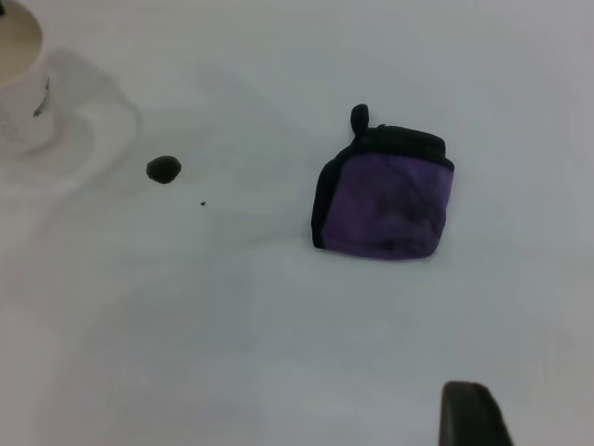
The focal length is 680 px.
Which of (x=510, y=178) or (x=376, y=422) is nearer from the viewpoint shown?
(x=376, y=422)

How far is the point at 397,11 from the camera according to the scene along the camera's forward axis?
0.72 meters

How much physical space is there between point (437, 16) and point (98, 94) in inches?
13.84

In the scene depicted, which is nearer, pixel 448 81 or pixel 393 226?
pixel 393 226

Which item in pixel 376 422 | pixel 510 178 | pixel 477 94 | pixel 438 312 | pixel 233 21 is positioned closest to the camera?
pixel 376 422

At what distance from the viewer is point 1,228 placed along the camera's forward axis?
590 millimetres

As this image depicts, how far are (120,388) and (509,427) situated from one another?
279 millimetres

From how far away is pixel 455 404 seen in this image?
0.11 metres

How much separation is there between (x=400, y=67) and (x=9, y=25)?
1.149 ft

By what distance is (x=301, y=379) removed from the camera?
19.42 inches

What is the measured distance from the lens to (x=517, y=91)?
641 mm

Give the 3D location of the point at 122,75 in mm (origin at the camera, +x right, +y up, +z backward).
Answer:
(-174, 147, -688)

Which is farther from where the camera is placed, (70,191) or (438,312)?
(70,191)

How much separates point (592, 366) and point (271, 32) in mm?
444

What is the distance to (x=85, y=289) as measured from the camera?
0.55 meters

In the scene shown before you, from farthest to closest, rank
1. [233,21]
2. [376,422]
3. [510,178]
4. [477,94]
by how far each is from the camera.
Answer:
[233,21] → [477,94] → [510,178] → [376,422]

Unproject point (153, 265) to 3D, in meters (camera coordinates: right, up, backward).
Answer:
(-0.118, -0.035, -0.558)

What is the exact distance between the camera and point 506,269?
53.5 cm

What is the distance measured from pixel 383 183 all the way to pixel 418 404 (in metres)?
0.19

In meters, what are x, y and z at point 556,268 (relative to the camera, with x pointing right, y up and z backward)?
(0.204, -0.036, -0.533)

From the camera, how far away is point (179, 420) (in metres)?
0.48

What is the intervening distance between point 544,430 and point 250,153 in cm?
33.6

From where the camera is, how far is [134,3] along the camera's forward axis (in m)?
0.75
